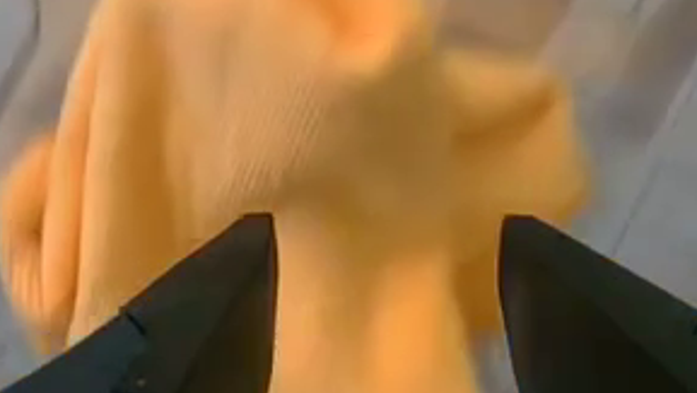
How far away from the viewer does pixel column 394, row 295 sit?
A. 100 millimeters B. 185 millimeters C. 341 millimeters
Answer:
B
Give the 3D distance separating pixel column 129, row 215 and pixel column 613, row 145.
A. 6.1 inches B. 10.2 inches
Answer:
A
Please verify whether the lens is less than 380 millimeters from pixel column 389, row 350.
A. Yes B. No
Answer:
A
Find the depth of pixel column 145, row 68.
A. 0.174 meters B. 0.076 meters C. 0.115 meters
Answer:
A
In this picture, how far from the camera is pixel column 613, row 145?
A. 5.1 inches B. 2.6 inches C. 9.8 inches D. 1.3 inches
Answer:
C
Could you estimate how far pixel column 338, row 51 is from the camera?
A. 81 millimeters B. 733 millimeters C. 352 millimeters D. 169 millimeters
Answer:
D
